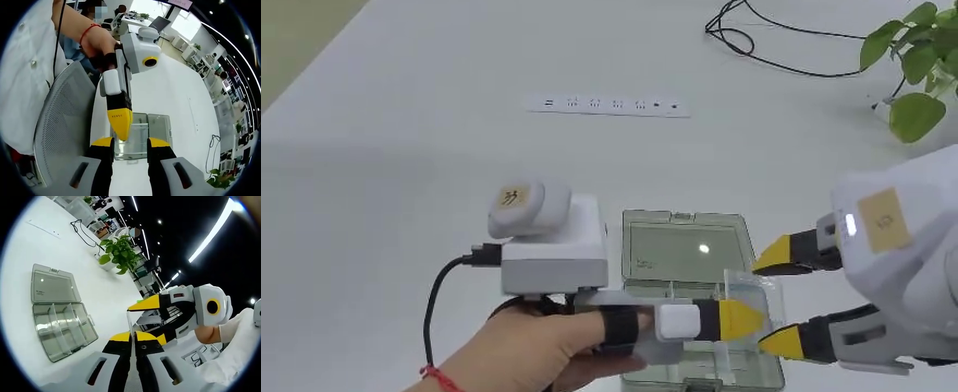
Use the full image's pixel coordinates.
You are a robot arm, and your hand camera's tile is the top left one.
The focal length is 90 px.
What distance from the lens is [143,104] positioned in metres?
0.373

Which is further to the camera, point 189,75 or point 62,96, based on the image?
point 189,75

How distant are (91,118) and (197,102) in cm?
71.4

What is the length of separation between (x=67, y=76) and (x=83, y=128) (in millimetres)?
181

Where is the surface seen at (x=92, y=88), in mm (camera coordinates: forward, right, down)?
(318, -154, -45)

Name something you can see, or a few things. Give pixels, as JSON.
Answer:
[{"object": "grey mesh chair", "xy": [61, 122]}]

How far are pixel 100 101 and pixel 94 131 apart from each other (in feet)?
0.392

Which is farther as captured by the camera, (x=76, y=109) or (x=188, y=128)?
(x=188, y=128)

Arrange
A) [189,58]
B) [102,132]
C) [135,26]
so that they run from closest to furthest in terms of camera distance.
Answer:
[102,132], [135,26], [189,58]

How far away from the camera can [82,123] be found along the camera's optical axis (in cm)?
25.7

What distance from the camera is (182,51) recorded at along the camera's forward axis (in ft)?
11.432

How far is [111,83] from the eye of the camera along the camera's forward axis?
0.334 feet

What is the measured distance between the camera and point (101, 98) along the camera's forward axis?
12.88 inches

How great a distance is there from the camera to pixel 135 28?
0.621 meters

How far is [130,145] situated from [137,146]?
1.03 inches

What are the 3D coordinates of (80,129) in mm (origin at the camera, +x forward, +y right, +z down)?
(244, -171, 101)

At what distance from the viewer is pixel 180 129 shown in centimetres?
37.1

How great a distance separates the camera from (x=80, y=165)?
0.043m
